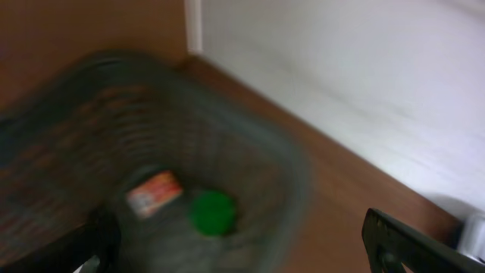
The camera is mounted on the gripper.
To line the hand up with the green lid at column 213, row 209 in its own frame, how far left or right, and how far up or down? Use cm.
left: 4.7 centimetres / down: 20.3 centimetres
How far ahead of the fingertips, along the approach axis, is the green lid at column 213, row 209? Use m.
approx. 0.229 metres
